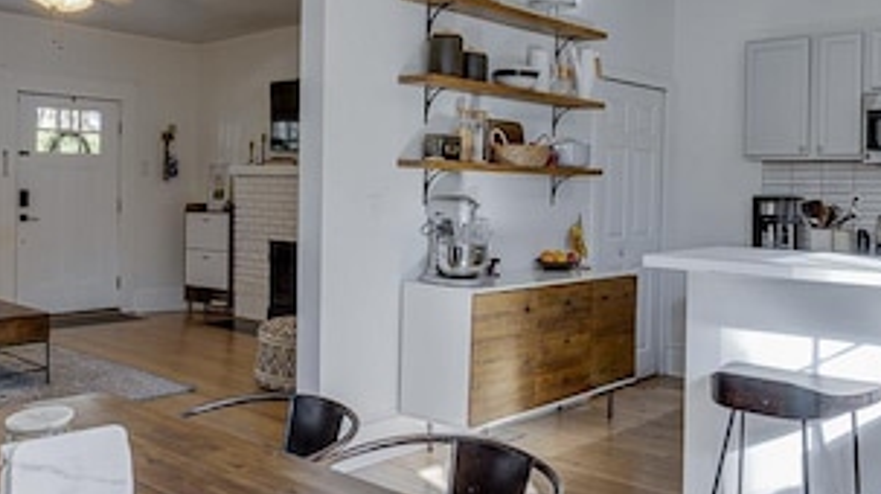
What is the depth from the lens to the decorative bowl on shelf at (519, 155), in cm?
476.2
